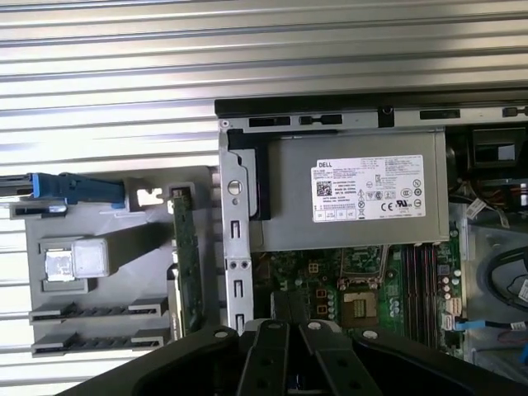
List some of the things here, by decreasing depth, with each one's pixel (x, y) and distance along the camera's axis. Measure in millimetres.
- green motherboard: [411, 291]; 363 mm
- blue plastic connector: [463, 326]; 353 mm
- green circuit board: [189, 279]; 323 mm
- blue plastic connector: [71, 188]; 247 mm

